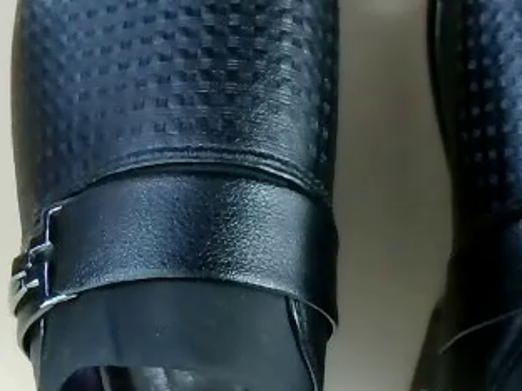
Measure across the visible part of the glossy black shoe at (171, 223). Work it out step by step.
Physical size: about 7.4 cm
Edges: (22, 223), (333, 223)
Apparent size = 333 - 22 = 311 px
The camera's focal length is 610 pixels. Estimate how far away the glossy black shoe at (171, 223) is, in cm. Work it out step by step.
Distance from the camera = focal length * physical size / apparent size = 610 * 7.4 / 311 = 14.5 cm
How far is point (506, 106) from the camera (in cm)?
14.3
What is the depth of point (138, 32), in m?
0.134
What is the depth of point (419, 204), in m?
0.202
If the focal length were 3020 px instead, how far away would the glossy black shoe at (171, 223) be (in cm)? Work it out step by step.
Distance from the camera = focal length * physical size / apparent size = 3020 * 7.4 / 311 = 71.9 cm
